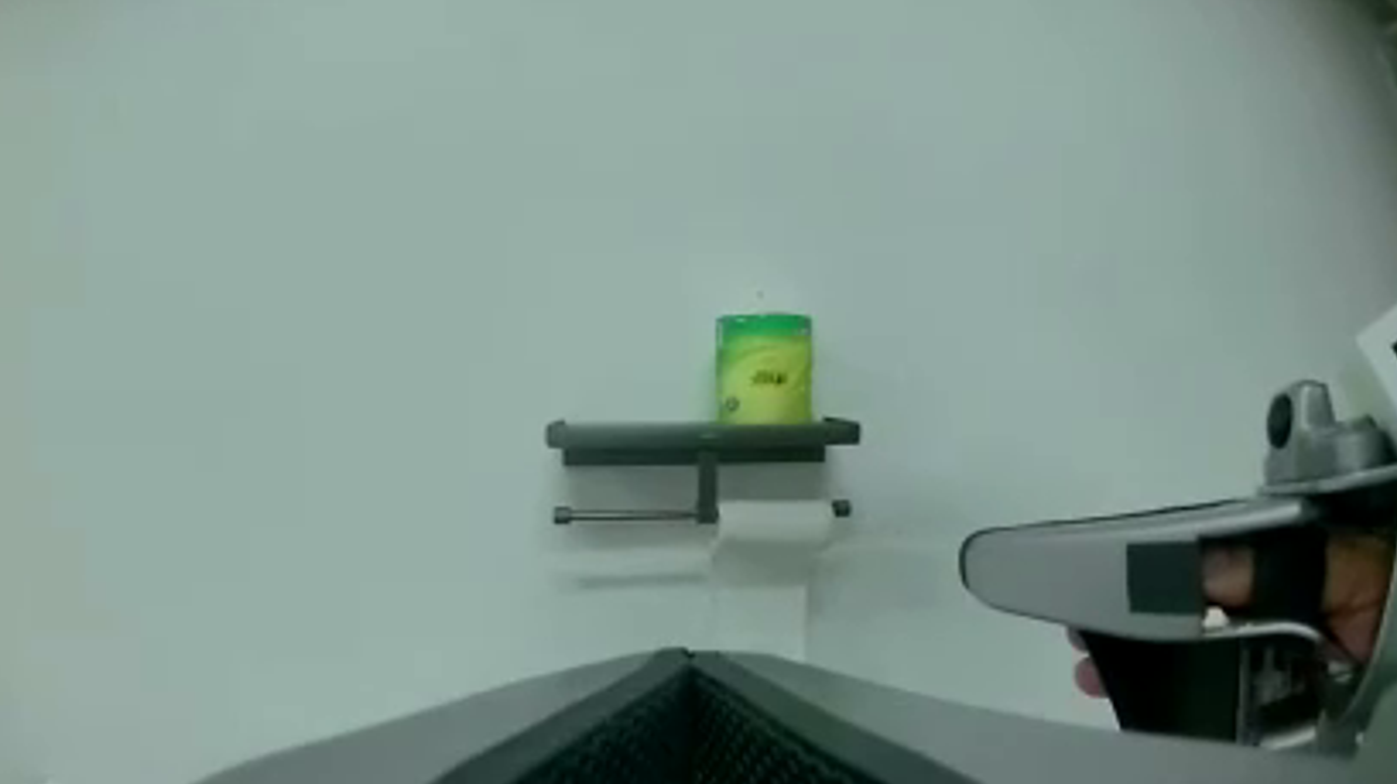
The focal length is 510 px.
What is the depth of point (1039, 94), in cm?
55.3
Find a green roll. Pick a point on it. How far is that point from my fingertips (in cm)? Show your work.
Where the fingertips would meet: at (723, 650), depth ≈ 11.0 cm
Green roll: at (761, 347), depth ≈ 46.4 cm
Forward = object depth - fingertip depth = 46.4 - 11.0 = 35.4 cm
Right of the fingertips ≈ 5.9 cm
Down from the fingertips ≈ -11.4 cm
Total distance = sqrt(forward^2 + right^2 + down^2) = sqrt(35.4^2 + 5.9^2 + (-11.4)^2) = 37.7 cm
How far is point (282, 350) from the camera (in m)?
0.511
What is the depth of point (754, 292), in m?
0.539
